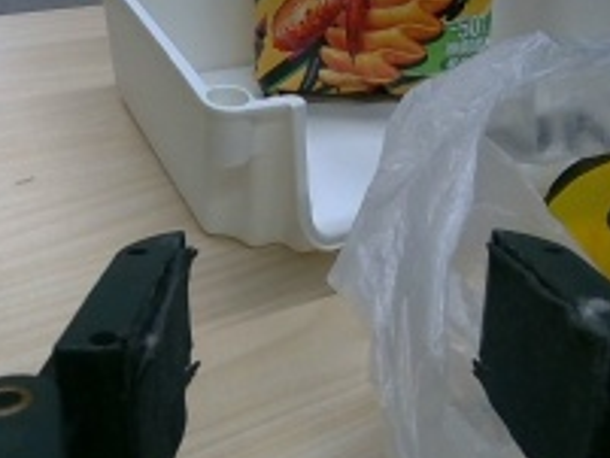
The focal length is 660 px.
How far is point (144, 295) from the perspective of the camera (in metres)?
0.08

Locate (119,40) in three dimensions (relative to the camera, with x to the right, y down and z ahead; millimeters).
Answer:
(-93, -95, 329)

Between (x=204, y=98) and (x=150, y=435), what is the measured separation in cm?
17.0

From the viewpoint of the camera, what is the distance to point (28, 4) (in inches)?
81.43

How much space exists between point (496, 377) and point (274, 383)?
0.15 meters

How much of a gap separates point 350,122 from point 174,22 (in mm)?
120

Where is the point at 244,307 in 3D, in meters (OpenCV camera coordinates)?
(-0.025, 0.032, 0.268)

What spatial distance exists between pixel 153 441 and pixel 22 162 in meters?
0.28

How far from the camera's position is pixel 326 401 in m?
0.24

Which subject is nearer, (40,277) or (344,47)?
(40,277)

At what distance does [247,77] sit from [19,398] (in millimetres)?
364

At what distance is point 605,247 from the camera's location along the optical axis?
25.9 cm

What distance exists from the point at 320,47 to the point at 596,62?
7.12 inches

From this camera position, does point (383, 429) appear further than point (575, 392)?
Yes

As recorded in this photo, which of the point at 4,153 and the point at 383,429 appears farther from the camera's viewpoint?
the point at 4,153

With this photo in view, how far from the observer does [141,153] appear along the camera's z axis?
34.4 cm

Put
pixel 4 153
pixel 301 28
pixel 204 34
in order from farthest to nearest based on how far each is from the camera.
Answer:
pixel 204 34 → pixel 301 28 → pixel 4 153

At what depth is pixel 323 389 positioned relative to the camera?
24.1cm

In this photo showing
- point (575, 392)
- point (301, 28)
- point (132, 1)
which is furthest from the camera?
point (301, 28)

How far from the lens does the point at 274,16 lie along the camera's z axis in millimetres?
362

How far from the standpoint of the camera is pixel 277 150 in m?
0.25

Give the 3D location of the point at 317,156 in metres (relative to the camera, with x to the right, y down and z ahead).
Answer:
(0.006, -0.039, 0.354)

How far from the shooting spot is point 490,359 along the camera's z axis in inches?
4.20
